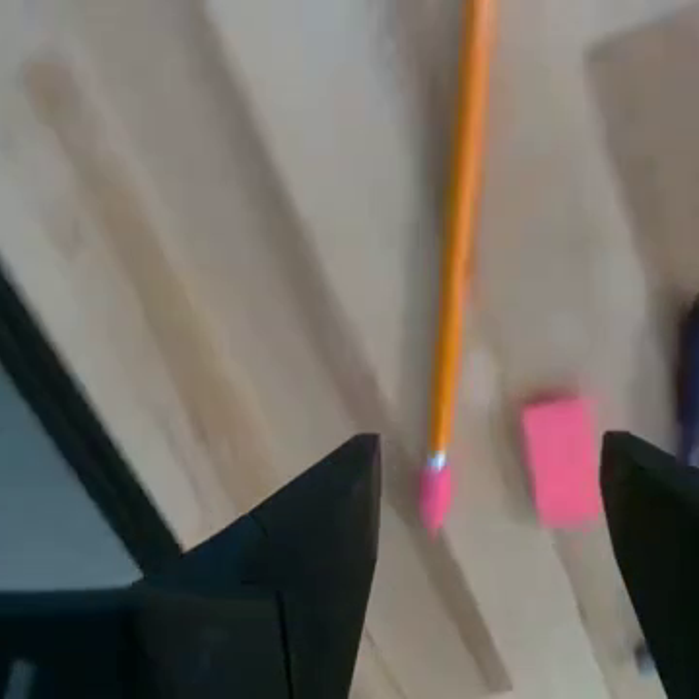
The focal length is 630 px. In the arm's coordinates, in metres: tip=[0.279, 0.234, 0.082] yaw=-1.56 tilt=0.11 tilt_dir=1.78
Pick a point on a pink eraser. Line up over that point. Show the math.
Pink eraser: at (560, 461)
Where the gripper would land: (508, 304)
Error right in the image ≈ 0.018 m
Error up in the image ≈ -0.051 m
Image right, in the arm's axes = (cos(yaw), sin(yaw)) = (cos(-1.56), sin(-1.56)) = (0.011, -1.000)
Image up, in the arm's axes = (-sin(yaw), cos(yaw)) = (1.000, 0.011)
Move = error right · image right + error up · image up = 0.018 · (0.011, -1.000) + (-0.051) · (1.000, 0.011) = (-0.051, -0.019) m
Goal = tip + move = (0.279, 0.234) + (-0.051, -0.019) = (0.228, 0.215) m
Length of the move = √((-0.051)² + (-0.019)²) = 0.054 m
Lined up before moving (within 0.02 m)? 0.054 ≥ 0.02, so no
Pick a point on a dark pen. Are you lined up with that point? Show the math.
Dark pen: at (698, 369)
Where the gripper would land: (508, 304)
Error right in the image ≈ 0.058 m
Error up in the image ≈ -0.019 m
Image right, in the arm's axes = (cos(yaw), sin(yaw)) = (cos(-1.56), sin(-1.56)) = (0.011, -1.000)
Image up, in the arm's axes = (-sin(yaw), cos(yaw)) = (1.000, 0.011)
Move = error right · image right + error up · image up = 0.058 · (0.011, -1.000) + (-0.019) · (1.000, 0.011) = (-0.018, -0.058) m
Goal = tip + move = (0.279, 0.234) + (-0.018, -0.058) = (0.261, 0.176) m
Length of the move = √((-0.018)² + (-0.058)²) = 0.061 m
Lined up (within 0.02 m)? 0.061 ≥ 0.02, so no
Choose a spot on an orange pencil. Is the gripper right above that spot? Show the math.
Orange pencil: at (457, 292)
Where the gripper would land: (508, 304)
Error right in the image ≈ -0.015 m
Error up in the image ≈ 0.004 m
Image right, in the arm's axes = (cos(yaw), sin(yaw)) = (cos(-1.56), sin(-1.56)) = (0.011, -1.000)
Image up, in the arm's axes = (-sin(yaw), cos(yaw)) = (1.000, 0.011)
Move = error right · image right + error up · image up = -0.015 · (0.011, -1.000) + 0.004 · (1.000, 0.011) = (0.004, 0.015) m
Goal = tip + move = (0.279, 0.234) + (0.004, 0.015) = (0.283, 0.249) m
Length of the move = √(0.004² + 0.015²) = 0.016 m
Lined up (within 0.02 m)? 0.016 < 0.02, so yes
